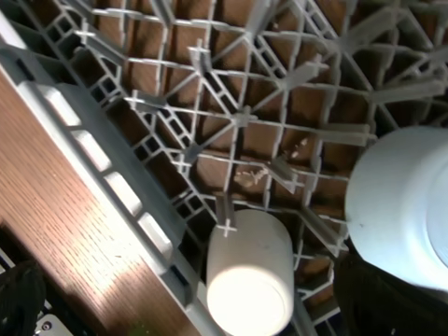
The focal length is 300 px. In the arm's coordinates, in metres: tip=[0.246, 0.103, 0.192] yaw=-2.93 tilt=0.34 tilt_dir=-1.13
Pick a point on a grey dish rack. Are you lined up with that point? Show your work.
Grey dish rack: pixel (15, 26)
Where the gripper would land: (200, 177)
Gap right in the image ≈ -0.148 m
Gap up in the image ≈ 0.127 m
Image right, in the arm's axes = (cos(yaw), sin(yaw)) = (cos(-2.93), sin(-2.93)) = (-0.978, -0.210)
Image up, in the arm's axes = (-sin(yaw), cos(yaw)) = (0.210, -0.978)
Move = gap right × image right + gap up × image up = -0.148 × (-0.978, -0.210) + 0.127 × (0.210, -0.978) = (0.171, -0.093) m
Target = tip + move = (0.246, 0.103) + (0.171, -0.093) = (0.417, 0.010) m
Length of the move = √(0.171² + (-0.093)²) = 0.195 m
Lined up (within 0.02 m)? 0.195 ≥ 0.02, so no
